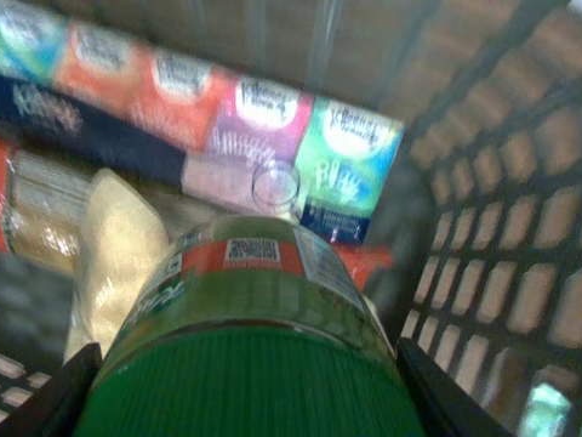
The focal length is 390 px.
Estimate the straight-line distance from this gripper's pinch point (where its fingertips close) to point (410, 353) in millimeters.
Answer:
37

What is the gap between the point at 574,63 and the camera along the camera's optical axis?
150 millimetres

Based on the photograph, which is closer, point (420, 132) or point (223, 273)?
point (223, 273)

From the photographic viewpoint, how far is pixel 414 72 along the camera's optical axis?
206mm

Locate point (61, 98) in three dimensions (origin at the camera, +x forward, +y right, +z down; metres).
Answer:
(0.233, -0.145, -0.075)

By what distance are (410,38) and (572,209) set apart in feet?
0.33

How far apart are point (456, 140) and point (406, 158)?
0.05 meters

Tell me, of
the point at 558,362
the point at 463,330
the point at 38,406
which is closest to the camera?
the point at 38,406

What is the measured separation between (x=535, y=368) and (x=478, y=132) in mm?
113

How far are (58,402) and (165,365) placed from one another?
0.02 meters

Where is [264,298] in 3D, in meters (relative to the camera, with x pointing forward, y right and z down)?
(0.067, -0.005, 0.014)

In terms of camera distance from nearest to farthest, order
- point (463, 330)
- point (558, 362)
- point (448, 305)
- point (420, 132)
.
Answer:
point (558, 362)
point (463, 330)
point (448, 305)
point (420, 132)

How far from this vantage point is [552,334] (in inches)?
5.73

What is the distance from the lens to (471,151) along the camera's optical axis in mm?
217

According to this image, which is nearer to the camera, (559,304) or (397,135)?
(559,304)

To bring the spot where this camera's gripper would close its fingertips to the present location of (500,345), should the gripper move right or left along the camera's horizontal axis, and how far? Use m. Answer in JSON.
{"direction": "right", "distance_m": 0.095}

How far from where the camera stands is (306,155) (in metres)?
0.23

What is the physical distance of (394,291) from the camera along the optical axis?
27.1 cm

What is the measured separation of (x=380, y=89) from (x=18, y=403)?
0.908 feet

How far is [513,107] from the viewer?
0.18 metres

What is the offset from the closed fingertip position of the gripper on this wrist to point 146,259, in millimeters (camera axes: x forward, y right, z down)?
(122, -73, -11)

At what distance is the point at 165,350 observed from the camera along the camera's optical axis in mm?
60

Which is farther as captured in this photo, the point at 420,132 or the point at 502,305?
the point at 420,132

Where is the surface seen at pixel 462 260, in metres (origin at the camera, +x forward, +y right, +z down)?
(0.218, 0.090, 0.022)

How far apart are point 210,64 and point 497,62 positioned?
16.1cm

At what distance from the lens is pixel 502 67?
0.576 ft

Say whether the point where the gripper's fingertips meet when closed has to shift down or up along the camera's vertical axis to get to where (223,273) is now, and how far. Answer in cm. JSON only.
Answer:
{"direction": "up", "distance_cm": 2.4}
